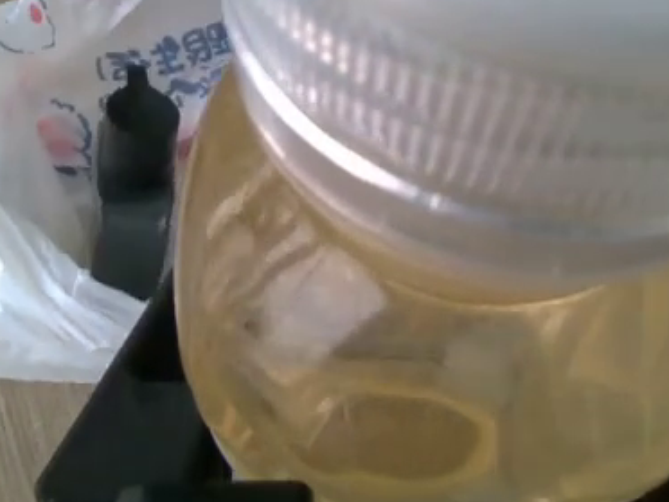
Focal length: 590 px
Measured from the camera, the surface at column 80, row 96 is 38.1 centimetres away.
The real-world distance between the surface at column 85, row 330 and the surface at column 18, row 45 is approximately 20.0 centimetres.
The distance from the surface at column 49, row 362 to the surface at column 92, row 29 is 22.7 centimetres.
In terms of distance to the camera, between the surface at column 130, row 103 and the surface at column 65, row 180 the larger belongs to the surface at column 65, row 180.
